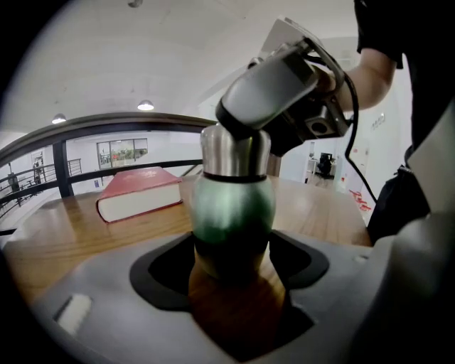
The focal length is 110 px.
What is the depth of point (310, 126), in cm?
9.7
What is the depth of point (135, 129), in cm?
32.3
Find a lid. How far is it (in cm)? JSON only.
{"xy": [226, 157], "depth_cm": 6.6}
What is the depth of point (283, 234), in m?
0.086
